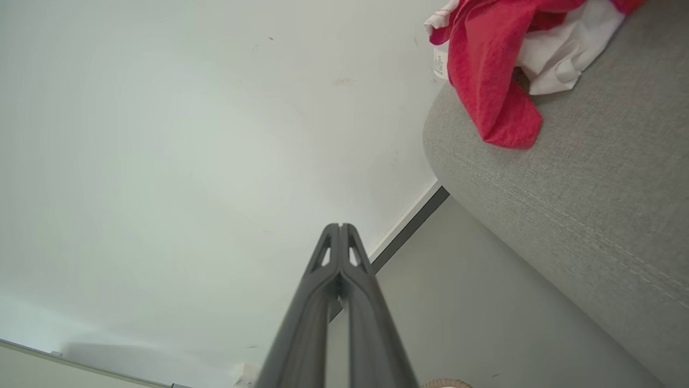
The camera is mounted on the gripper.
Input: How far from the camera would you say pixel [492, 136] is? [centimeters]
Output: 21.6 cm
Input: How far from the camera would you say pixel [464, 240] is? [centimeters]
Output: 65.2 cm
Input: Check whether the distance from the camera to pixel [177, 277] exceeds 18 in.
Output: yes
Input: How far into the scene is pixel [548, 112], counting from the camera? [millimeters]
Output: 205 mm
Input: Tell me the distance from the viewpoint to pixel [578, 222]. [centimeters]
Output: 17.6 cm
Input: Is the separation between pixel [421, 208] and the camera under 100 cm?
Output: yes
